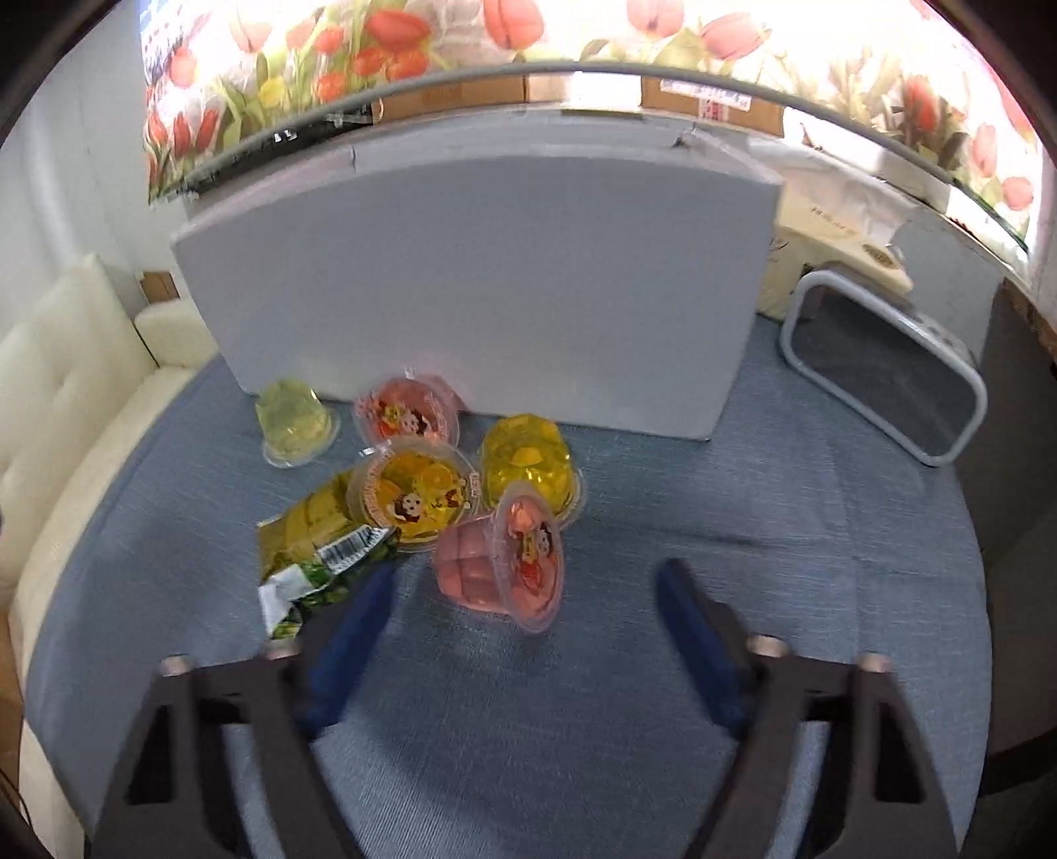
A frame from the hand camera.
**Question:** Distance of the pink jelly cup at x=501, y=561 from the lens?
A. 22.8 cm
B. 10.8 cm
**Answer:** B

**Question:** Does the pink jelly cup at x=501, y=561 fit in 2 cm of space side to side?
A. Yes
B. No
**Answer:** B

